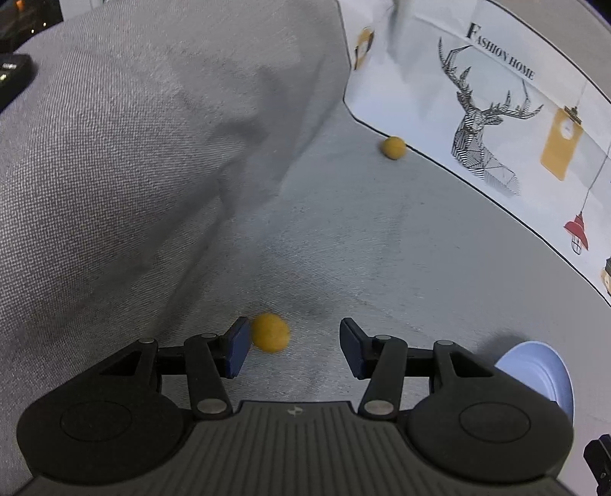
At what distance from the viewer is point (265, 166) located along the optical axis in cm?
22.5

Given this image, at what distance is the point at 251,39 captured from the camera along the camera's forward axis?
137 millimetres

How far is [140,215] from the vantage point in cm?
11.5

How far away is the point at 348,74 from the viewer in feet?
0.835

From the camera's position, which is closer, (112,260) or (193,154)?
(112,260)

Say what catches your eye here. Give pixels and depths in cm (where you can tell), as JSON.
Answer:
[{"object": "small yellow fruit", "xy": [270, 332], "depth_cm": 18.5}, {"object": "white printed band", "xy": [496, 114]}]

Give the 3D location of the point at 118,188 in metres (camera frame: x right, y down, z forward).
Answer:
(-0.074, -0.027, 0.097)

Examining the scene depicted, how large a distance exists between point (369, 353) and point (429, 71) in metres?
0.409

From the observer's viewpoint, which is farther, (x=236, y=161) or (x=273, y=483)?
(x=236, y=161)

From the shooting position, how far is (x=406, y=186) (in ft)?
0.921

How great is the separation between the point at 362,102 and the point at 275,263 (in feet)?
0.794

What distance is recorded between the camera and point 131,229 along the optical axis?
0.370 ft

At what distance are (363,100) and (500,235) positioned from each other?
9.44 inches

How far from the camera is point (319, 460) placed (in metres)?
0.042

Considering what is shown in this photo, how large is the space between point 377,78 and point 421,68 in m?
0.073

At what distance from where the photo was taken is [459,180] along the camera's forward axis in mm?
301

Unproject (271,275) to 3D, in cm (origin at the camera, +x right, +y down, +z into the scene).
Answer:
(-2.0, 1.6, 22.3)

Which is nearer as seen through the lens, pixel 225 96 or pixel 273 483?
pixel 273 483
